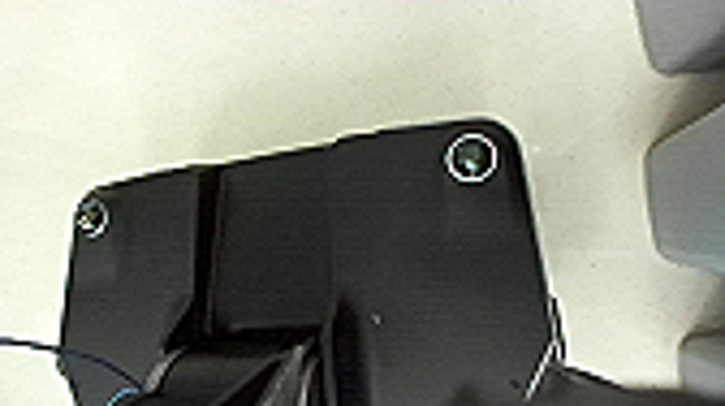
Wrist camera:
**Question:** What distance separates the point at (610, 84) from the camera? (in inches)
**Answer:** 26.2 inches

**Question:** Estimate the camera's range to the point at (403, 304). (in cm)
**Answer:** 42.5 centimetres

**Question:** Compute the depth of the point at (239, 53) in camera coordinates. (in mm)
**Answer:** 864 millimetres

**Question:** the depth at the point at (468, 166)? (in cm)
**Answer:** 43.0 centimetres

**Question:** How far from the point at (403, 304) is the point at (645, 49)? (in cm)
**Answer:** 61.8 centimetres

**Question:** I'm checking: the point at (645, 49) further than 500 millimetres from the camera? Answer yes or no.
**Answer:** yes

